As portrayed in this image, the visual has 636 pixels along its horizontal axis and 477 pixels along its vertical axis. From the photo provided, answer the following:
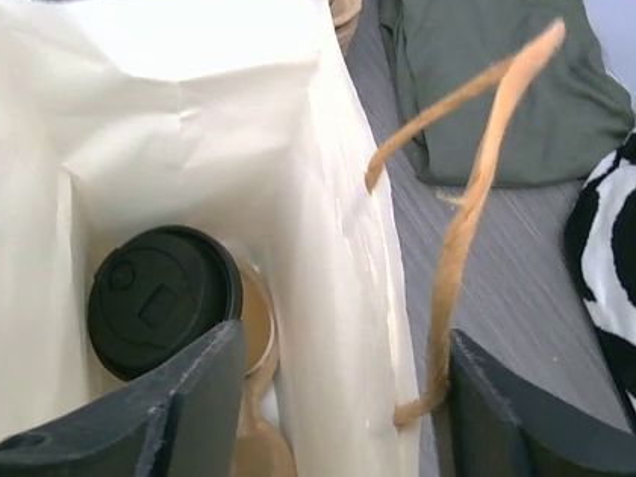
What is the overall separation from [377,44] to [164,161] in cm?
35.1

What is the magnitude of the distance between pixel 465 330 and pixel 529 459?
16.14 inches

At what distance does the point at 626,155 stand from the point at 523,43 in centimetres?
15.1

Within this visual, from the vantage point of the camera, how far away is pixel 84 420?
0.285 ft

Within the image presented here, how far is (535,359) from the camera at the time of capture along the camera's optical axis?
0.47 metres

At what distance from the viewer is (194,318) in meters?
0.29

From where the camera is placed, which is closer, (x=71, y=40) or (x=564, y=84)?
(x=71, y=40)

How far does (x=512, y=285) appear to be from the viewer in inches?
19.58

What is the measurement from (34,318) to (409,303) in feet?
1.01

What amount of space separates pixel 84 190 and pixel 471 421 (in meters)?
0.23

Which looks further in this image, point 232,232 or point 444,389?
point 232,232

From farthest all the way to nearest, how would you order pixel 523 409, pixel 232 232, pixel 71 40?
pixel 232 232 > pixel 71 40 > pixel 523 409

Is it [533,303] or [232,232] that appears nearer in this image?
[232,232]

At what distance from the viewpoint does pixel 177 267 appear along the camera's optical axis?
30.8 cm

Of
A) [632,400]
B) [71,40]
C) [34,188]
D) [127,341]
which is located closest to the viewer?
[71,40]

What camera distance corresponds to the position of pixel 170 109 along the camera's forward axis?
250 millimetres

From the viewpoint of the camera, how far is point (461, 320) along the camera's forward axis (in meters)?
0.47

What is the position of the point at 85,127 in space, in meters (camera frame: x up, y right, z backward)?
(0.045, -0.094, -0.248)

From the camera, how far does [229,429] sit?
0.13 metres

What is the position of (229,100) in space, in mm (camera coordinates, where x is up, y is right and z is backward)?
(57, -37, -253)

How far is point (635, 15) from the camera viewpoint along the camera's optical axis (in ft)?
1.90

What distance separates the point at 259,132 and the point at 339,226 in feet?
0.23

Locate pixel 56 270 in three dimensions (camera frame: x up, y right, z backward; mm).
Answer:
(-13, -107, -248)
